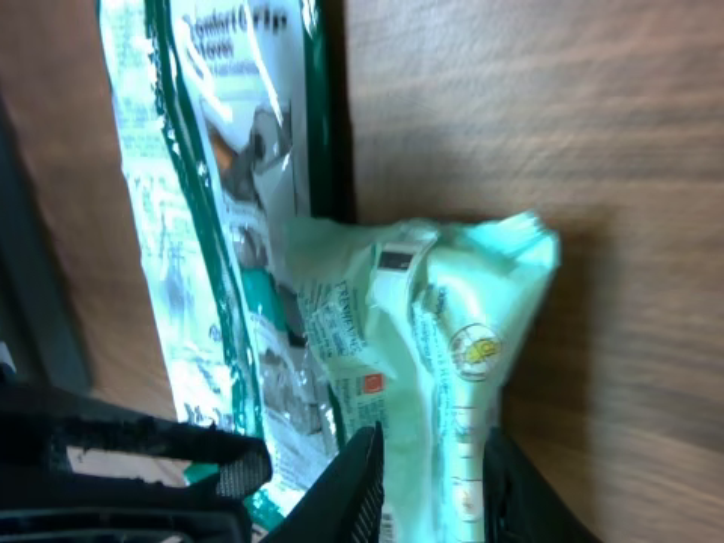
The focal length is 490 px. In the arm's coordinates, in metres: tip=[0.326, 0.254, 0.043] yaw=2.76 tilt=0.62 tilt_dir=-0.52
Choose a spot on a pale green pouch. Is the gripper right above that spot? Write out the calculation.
Pale green pouch: at (423, 288)
Where the gripper would land: (486, 397)
Offset right in the picture ≈ -0.019 m
Offset up in the picture ≈ 0.021 m
Picture right, in the arm's axes = (cos(yaw), sin(yaw)) = (cos(2.76), sin(2.76)) = (-0.928, 0.372)
Picture up, in the arm's axes = (-sin(yaw), cos(yaw)) = (-0.372, -0.928)
Move = offset right × picture right + offset up × picture up = -0.019 × (-0.928, 0.372) + 0.021 × (-0.372, -0.928) = (0.010, -0.027) m
New position = tip + move = (0.326, 0.254) + (0.010, -0.027) = (0.336, 0.227) m
Length of the move = √(0.010² + (-0.027)²) = 0.029 m
Lined up (within 0.02 m)? 0.029 ≥ 0.02, so no
